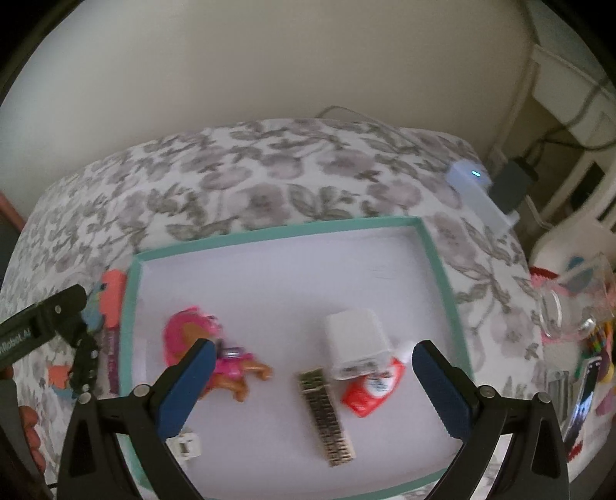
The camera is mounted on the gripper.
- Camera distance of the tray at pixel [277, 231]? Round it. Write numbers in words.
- twenty centimetres
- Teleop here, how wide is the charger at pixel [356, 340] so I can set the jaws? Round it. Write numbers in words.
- four centimetres
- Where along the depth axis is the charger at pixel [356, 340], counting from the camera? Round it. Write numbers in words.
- fifteen centimetres
